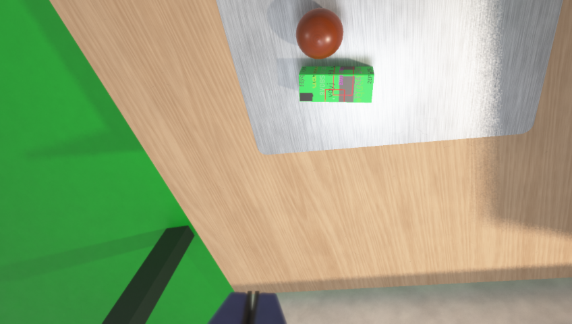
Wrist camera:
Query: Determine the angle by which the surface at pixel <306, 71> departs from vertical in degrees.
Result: 1
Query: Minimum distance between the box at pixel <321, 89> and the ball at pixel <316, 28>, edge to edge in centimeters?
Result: 1.7
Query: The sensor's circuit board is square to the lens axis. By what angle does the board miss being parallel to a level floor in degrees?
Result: 35
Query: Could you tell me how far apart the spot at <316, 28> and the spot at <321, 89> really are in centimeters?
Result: 7.4
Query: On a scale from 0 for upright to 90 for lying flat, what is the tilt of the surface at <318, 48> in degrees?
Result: 66
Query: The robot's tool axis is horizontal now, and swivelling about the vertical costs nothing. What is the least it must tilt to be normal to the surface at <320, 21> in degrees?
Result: 51
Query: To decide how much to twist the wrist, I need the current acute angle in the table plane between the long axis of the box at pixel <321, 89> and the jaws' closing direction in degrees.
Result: 4
